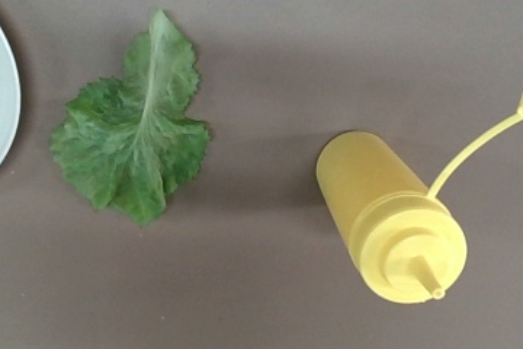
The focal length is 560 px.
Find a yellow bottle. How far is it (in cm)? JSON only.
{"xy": [406, 243], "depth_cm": 31.1}
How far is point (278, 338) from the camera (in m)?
0.534
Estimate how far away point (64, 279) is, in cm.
51.6
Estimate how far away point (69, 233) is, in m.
0.499
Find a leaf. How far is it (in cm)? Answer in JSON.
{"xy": [128, 146], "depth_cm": 45.2}
